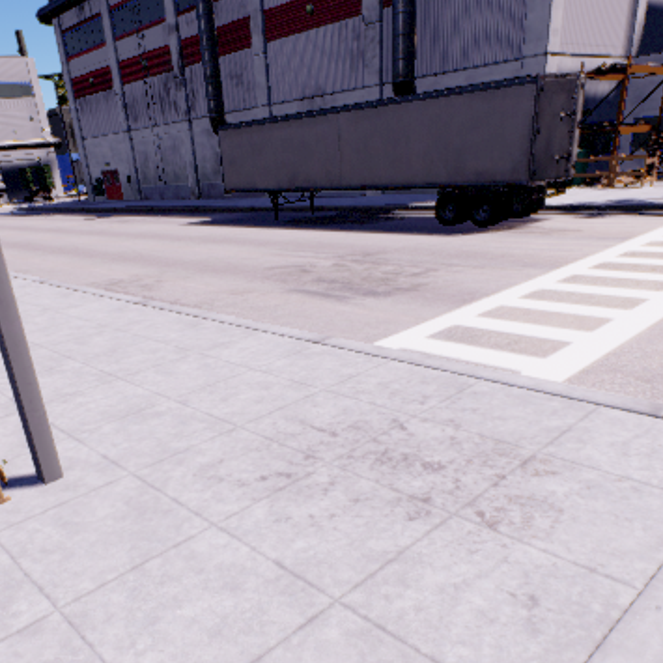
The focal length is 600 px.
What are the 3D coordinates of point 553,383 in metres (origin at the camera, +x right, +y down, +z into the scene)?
(2.32, 0.61, 6.59)

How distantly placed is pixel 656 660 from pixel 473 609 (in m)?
0.90

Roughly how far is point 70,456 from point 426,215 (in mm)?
20909

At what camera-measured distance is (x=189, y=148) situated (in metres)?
42.6

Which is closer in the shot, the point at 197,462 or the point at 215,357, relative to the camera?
the point at 197,462

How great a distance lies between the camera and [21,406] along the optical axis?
477 centimetres

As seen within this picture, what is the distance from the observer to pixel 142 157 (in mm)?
47106

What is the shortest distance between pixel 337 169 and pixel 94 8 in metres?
33.1

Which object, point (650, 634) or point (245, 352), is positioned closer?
point (650, 634)

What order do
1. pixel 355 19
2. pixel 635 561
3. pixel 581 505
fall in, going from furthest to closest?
pixel 355 19
pixel 581 505
pixel 635 561

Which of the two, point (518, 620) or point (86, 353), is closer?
point (518, 620)

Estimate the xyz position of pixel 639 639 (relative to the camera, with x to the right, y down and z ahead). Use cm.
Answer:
(161, 163, 308)

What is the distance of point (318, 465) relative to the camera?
5094 mm

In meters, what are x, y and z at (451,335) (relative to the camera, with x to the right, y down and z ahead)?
(1.78, 0.14, 9.48)

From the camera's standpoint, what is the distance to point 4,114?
71.3m

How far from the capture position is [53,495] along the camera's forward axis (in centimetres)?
476

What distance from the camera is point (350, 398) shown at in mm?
6540

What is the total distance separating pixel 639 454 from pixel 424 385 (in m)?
2.31

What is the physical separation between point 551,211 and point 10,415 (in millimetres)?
19658

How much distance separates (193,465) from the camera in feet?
17.0

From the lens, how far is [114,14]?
4525 cm

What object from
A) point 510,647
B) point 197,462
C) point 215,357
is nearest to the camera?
point 510,647

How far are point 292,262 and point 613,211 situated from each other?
10.8 meters
